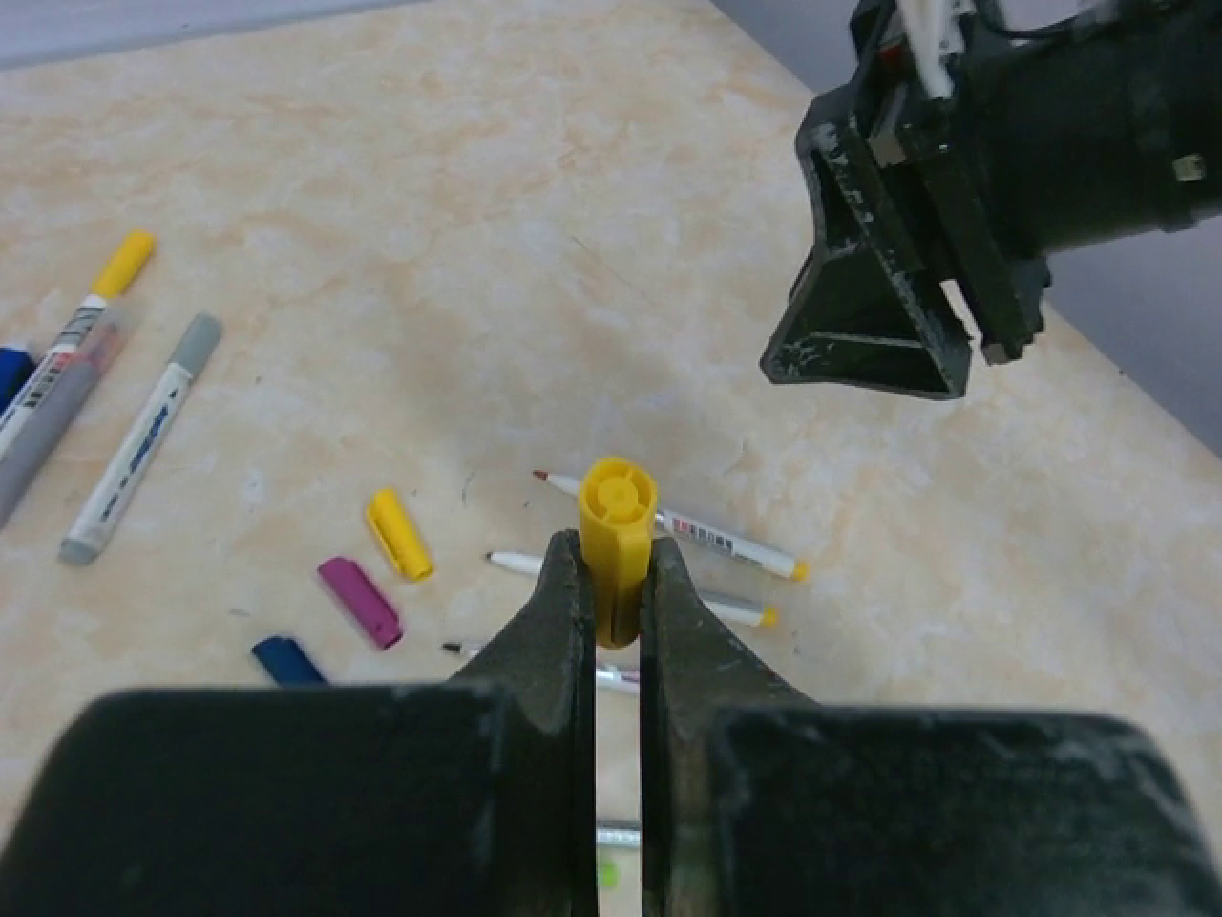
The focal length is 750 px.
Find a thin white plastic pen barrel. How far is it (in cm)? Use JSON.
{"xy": [100, 516], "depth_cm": 28.4}
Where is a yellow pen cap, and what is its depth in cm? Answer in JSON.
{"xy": [138, 247], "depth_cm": 34.8}
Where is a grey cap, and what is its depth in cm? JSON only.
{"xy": [197, 344], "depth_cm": 33.1}
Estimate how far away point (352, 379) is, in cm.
35.2
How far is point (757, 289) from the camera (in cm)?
45.1
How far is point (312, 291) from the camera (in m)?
0.372
